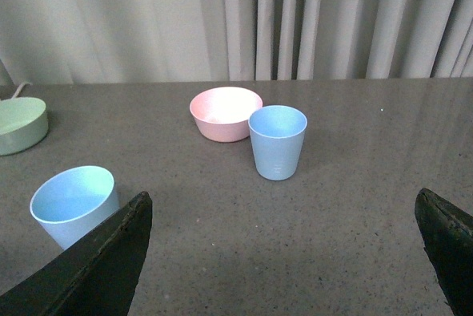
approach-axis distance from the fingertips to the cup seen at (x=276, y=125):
32 cm
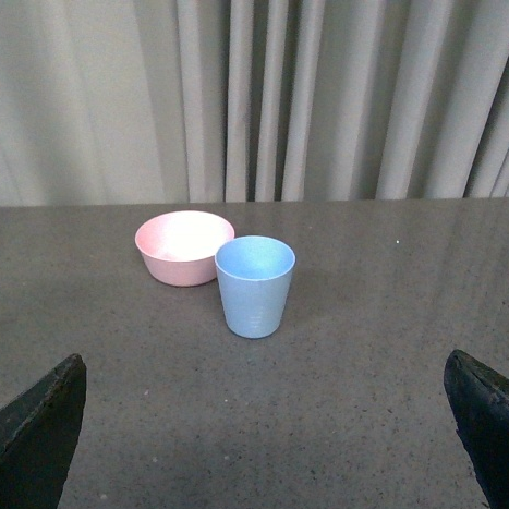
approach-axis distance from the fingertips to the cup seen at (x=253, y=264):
32 cm
